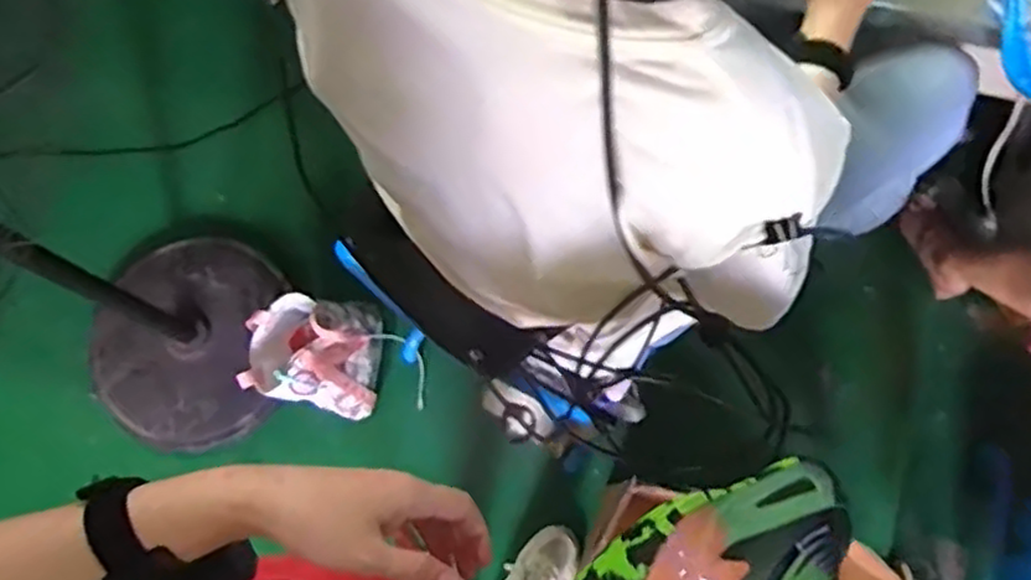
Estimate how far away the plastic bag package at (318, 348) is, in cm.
135.2
